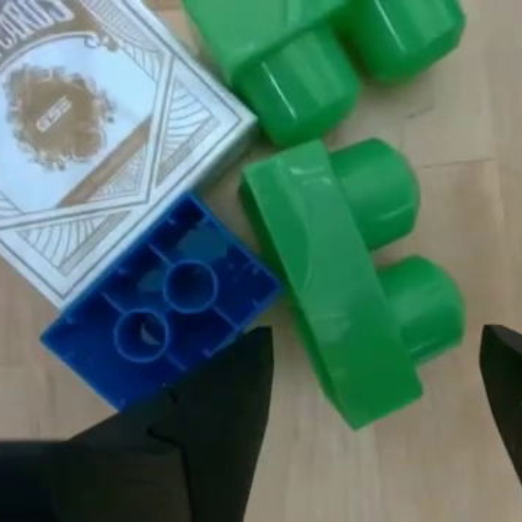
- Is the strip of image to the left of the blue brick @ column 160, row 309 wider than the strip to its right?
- No
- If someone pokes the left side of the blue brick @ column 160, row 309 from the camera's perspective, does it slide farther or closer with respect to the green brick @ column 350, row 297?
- Closer
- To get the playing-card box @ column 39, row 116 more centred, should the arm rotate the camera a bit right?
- No
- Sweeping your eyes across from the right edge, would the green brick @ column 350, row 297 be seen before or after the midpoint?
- Before
